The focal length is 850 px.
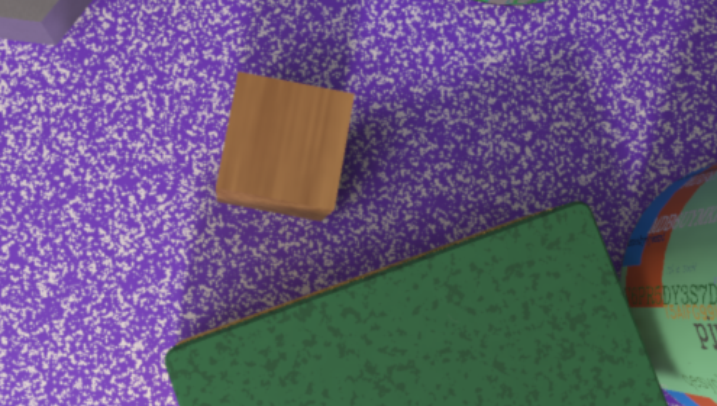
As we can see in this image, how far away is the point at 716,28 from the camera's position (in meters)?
0.264

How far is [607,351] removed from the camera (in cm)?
20.7

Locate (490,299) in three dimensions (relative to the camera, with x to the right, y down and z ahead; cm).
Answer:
(3.0, 2.3, 20.4)

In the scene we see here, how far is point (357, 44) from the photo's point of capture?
0.247 meters

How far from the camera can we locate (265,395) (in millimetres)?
193

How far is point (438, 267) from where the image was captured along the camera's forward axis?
0.666 feet

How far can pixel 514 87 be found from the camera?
253 mm

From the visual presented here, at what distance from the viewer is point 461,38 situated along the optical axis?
0.827ft

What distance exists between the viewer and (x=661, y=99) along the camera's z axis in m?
0.259

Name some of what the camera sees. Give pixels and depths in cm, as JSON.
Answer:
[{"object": "block", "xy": [284, 147], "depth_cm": 21.0}]
